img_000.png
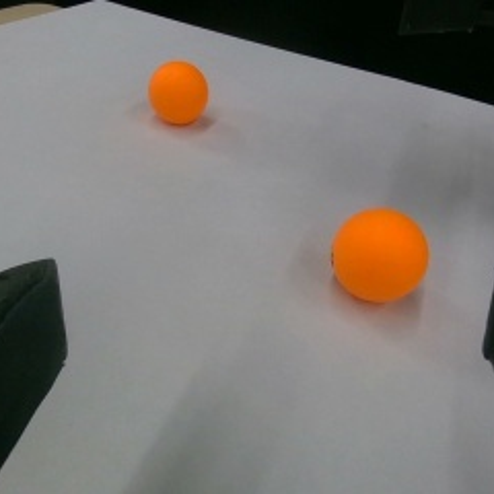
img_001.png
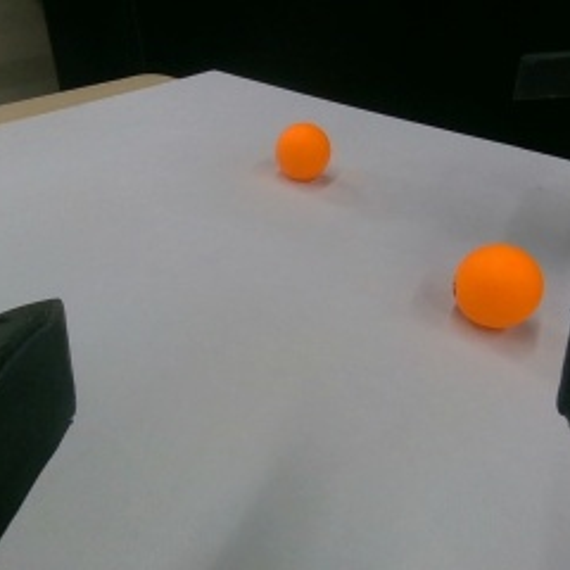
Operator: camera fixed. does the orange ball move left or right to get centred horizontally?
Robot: Left.
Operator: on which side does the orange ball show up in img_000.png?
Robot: Right.
